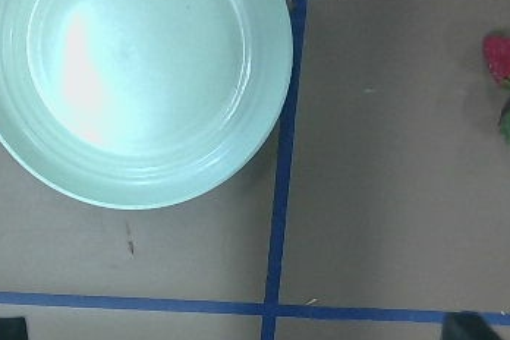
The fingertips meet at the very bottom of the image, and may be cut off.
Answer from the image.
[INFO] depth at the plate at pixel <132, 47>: 0.434 metres
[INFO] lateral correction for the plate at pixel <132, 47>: Left
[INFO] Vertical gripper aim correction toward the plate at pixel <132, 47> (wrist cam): Up
